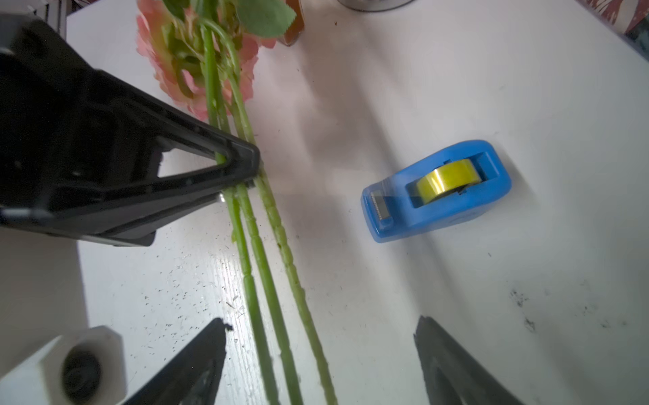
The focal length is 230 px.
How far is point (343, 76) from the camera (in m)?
0.30
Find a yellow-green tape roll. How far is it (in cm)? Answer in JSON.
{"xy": [446, 179], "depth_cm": 17.9}
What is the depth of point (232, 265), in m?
0.25
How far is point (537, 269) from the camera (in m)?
0.20
